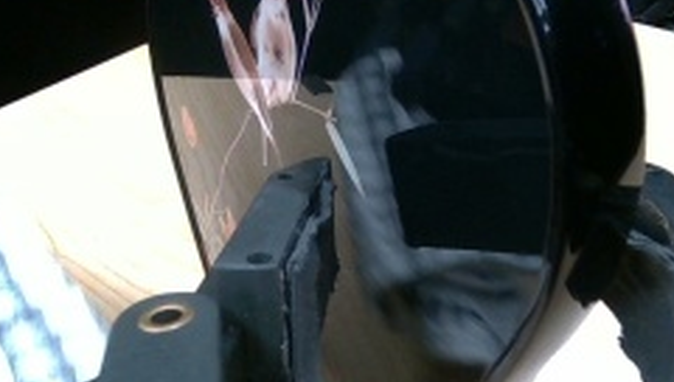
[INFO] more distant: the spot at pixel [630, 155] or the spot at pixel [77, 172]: the spot at pixel [77, 172]
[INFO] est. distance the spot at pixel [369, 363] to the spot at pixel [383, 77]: 2 inches
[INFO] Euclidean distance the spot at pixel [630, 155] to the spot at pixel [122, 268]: 12 inches
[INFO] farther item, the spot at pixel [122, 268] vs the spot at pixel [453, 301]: the spot at pixel [122, 268]
